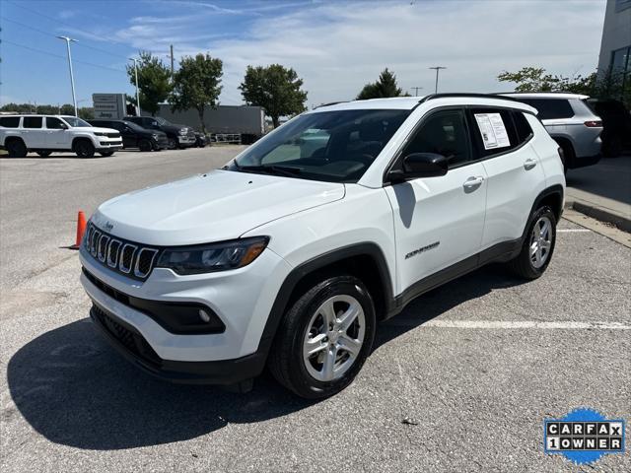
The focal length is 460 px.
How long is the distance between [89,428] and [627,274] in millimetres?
5113

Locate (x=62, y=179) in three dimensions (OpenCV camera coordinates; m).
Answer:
(-7.30, -1.64, 13.27)

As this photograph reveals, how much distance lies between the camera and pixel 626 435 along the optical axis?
244 centimetres

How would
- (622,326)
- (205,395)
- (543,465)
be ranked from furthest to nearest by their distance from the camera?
(622,326) → (205,395) → (543,465)

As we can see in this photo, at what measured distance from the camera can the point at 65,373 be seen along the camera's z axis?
10.2 feet

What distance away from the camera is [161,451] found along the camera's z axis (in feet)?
7.84

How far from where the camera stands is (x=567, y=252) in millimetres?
5633

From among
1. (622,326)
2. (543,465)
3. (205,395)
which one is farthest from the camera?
(622,326)

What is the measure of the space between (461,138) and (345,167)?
118cm

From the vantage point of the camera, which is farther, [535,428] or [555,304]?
[555,304]

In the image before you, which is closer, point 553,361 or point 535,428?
point 535,428

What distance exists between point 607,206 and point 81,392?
8.10 metres

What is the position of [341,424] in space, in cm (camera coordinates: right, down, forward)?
(15, 105, 258)

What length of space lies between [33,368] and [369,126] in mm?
2923

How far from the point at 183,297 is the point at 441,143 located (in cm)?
227

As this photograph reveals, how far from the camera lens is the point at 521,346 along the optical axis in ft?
11.1

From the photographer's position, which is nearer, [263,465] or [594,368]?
[263,465]

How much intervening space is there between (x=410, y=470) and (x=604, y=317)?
8.38 ft

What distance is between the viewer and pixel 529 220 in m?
4.28

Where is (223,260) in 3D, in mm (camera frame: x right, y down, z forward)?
(-454, 119, 2266)

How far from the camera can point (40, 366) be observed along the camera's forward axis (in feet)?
10.5

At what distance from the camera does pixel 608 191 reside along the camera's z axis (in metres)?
9.20

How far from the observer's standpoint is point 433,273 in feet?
10.9
